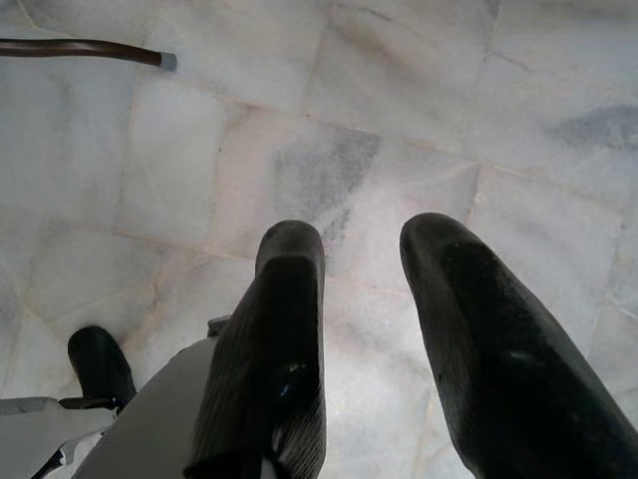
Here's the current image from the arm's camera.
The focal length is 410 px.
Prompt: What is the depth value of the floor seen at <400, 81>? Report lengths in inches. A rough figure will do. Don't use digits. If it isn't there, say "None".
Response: Twenty-six inches

